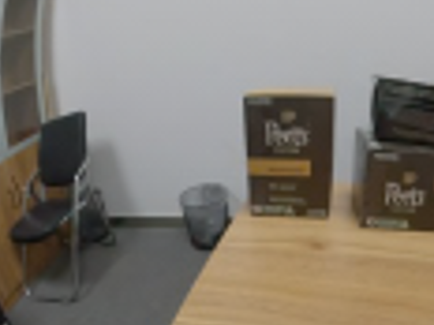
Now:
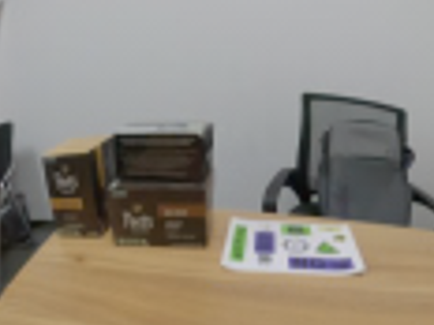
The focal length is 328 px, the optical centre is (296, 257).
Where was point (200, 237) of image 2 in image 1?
out of view
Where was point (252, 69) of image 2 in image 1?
[364, 57]
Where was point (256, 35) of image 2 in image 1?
[365, 22]
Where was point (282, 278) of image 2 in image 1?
out of view
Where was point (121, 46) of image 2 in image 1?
[214, 30]
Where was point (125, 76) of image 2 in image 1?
[221, 62]
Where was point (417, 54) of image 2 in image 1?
out of view
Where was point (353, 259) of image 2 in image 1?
out of view
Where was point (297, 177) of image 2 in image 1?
hidden
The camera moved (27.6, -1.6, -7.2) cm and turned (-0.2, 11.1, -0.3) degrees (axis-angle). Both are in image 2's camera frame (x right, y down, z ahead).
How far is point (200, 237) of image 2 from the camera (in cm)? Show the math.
Same point in image 1: out of view, so can't triangulate
Estimated depth ≈ 45.6 cm
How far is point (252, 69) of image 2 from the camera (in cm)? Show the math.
Same point in image 1: (364, 57)
Lens distortion: too large to triangulate
Estimated depth ≈ 138.4 cm
